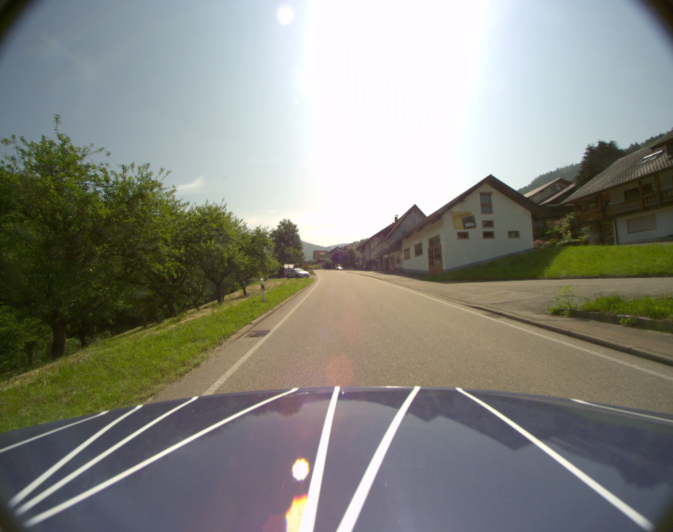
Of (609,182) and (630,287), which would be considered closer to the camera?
(630,287)

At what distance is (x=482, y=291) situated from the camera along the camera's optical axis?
1143cm

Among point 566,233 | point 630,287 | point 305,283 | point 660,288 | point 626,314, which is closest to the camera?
point 626,314

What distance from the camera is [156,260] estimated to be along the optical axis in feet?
24.9

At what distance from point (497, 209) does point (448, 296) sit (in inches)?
623

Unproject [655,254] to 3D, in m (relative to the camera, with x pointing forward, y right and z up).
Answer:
(11.44, 15.40, 0.68)

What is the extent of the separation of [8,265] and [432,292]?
1540 centimetres

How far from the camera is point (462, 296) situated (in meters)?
10.9

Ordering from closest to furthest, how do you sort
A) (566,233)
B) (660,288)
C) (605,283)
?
(660,288) < (605,283) < (566,233)

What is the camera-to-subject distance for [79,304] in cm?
624

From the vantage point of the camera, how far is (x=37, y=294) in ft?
22.1

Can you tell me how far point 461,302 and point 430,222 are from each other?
1439cm

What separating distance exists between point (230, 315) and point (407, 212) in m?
46.6

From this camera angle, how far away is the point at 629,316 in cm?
524

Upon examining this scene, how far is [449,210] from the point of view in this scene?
69.0 feet

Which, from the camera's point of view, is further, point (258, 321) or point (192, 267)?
point (192, 267)

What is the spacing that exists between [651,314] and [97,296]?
568 inches

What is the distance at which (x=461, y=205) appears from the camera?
22.0 m

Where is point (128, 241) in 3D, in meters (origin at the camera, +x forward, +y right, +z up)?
(8.65, -7.65, 0.98)

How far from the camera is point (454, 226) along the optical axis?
2186 cm

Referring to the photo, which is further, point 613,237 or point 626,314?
point 613,237

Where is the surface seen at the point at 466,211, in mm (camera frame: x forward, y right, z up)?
(22034, 12047, 5303)

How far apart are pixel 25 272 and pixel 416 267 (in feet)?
94.9
